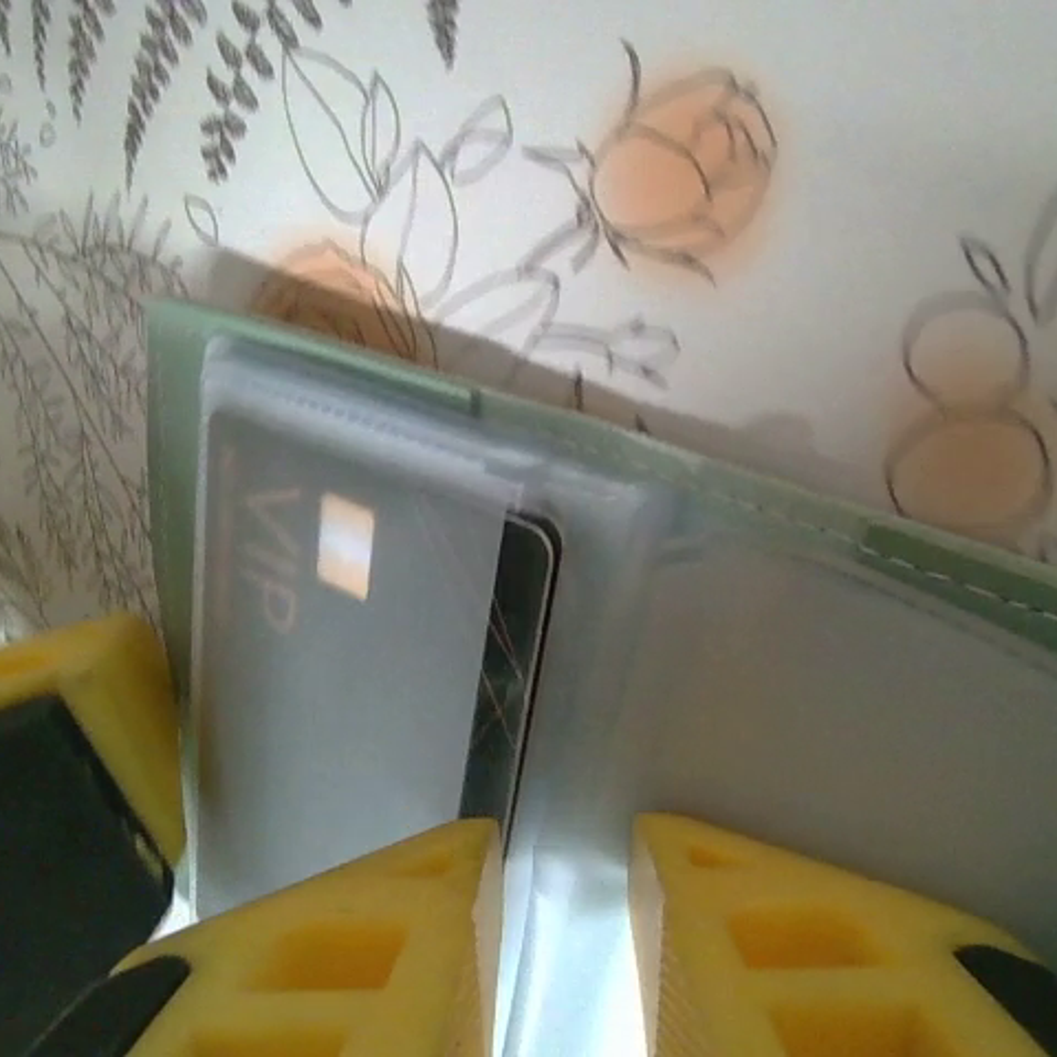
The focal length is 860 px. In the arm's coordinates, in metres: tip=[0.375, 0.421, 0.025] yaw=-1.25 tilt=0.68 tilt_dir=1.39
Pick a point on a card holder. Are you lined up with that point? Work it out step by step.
Card holder: pixel (987, 732)
Where the gripper would land if lowered straight down: (601, 831)
Offset right in the picture ≈ 0.039 m
Offset up in the picture ≈ 0.020 m
Picture right, in the arm's axes = (cos(yaw), sin(yaw)) = (cos(-1.25), sin(-1.25)) = (0.315, -0.949)
Picture up, in the arm's axes = (-sin(yaw), cos(yaw)) = (0.949, 0.315)
Move = offset right × picture right + offset up × picture up = 0.039 × (0.315, -0.949) + 0.020 × (0.949, 0.315) = (0.031, -0.031) m
Target = tip + move = (0.375, 0.421) + (0.031, -0.031) = (0.406, 0.390) m
Length of the move = √(0.031² + (-0.031)²) = 0.044 m
Lined up (within 0.02 m)? 0.044 ≥ 0.02, so no
